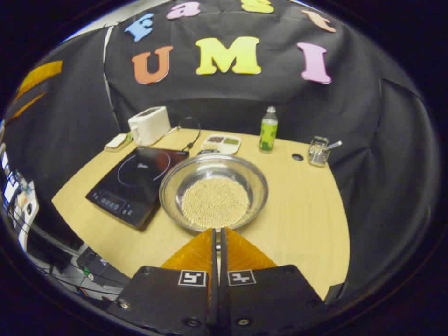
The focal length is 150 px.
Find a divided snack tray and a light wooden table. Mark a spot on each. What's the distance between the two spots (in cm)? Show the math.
Divided snack tray: pixel (221, 143), depth ≈ 64.9 cm
Light wooden table: pixel (303, 220), depth ≈ 33.9 cm
Difference in the image plane ≈ 35.7 cm
Depth difference = 64.9 - 33.9 = 31.0 cm
Distance = sqrt(difference in the image plane^2 + depth difference^2) = sqrt(35.7^2 + 31.0^2) = 47.3 cm
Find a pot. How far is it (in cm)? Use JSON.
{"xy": [213, 191], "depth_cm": 42.9}
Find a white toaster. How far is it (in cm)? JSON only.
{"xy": [149, 125], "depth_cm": 62.3}
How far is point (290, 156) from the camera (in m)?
0.579
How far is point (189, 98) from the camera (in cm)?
77.6
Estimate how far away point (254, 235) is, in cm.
32.2
